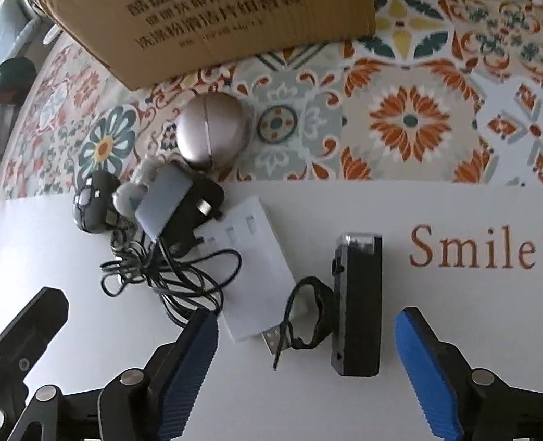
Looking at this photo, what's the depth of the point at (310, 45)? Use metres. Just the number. 0.231
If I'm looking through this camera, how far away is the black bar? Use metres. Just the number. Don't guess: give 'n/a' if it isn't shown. 0.144
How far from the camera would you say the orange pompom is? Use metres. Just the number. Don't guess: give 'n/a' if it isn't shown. n/a
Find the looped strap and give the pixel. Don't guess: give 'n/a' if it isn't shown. (306, 315)
